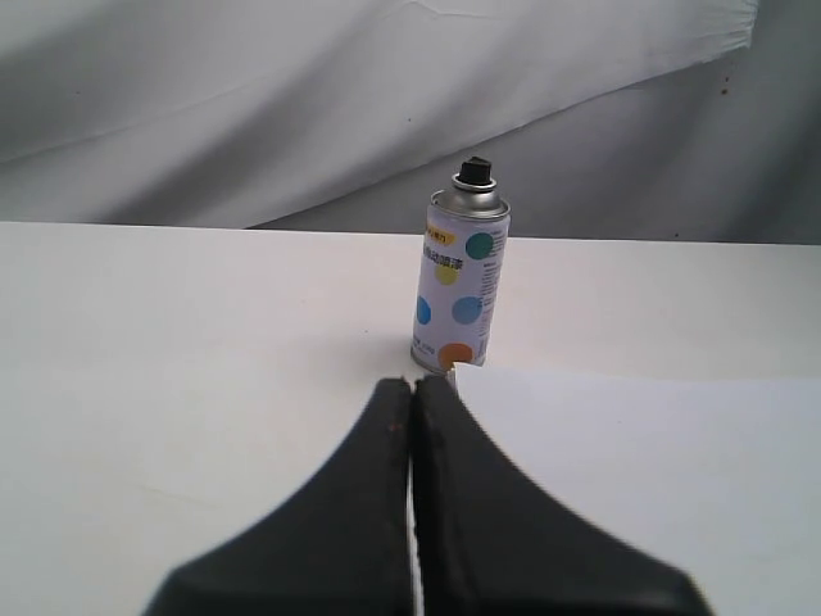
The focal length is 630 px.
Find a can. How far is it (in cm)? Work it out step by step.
Location: (461, 289)
Edge pixels: (450, 368), (475, 157)
Apparent size = sqrt((475 - 450)^2 + (368 - 157)^2) = 212 px
Actual size ≈ 15.6 cm
Depth = focal length * actual size / apparent size = 630 * 15.6 / 212 = 46.4 cm
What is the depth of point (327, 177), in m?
0.927
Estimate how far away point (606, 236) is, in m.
1.095
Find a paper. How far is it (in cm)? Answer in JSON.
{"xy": [642, 463], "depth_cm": 40.7}
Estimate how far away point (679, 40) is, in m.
0.960
